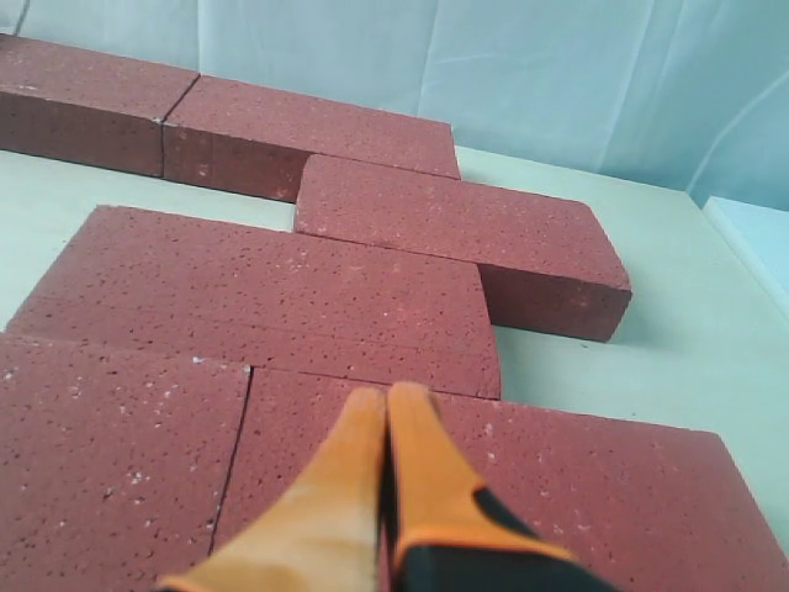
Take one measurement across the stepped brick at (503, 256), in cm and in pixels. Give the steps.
Actual span ~ 23.0 cm
Edge pixels: (296, 218), (629, 280)
Apparent span = sqrt((629 - 296)**2 + (280 - 218)**2) = 339 px
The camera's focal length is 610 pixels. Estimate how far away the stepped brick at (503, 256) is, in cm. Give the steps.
Distance from the camera = focal length * actual span / apparent span = 610 * 23.0 / 339 = 41.4 cm
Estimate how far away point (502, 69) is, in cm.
64.0
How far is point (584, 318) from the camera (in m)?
0.429
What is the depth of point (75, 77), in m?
0.518
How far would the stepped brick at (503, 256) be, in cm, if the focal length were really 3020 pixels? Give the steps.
Distance from the camera = focal length * actual span / apparent span = 3020 * 23.0 / 339 = 204.9 cm
